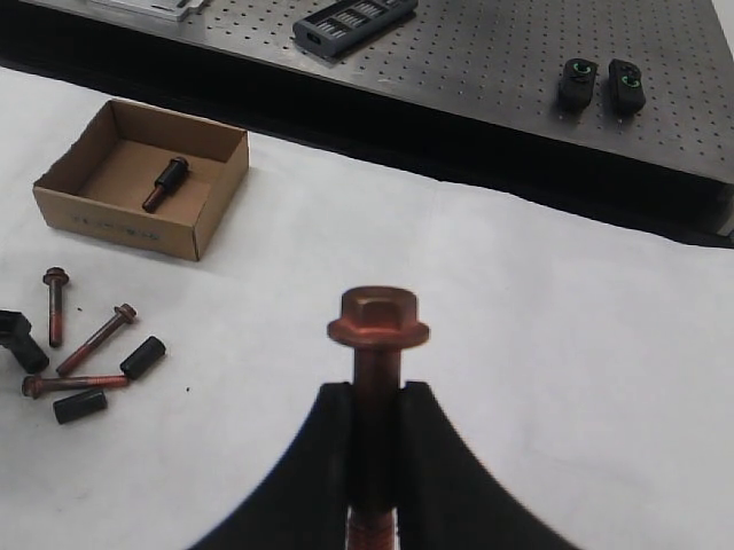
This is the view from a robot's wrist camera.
> Of the bolt at [379, 325] and the spot at pixel [563, 476], which is a longer way from the camera?
The spot at pixel [563, 476]
> Estimate depth: the spot at pixel [653, 218].
~26.8 in
> The spot at pixel [184, 87] nearer to the lens than the spot at pixel [259, 332]?
No
> Find the real distance, not the image one, between the bolt at [379, 325] and the spot at pixel [148, 91].
~27.9 in
> Could you tell me how far apart the spot at pixel [259, 332] and the spot at pixel [563, 476] really are?
~11.0 in
> Can you tell how far the spot at pixel [569, 148] is from the camera?
~25.6 in
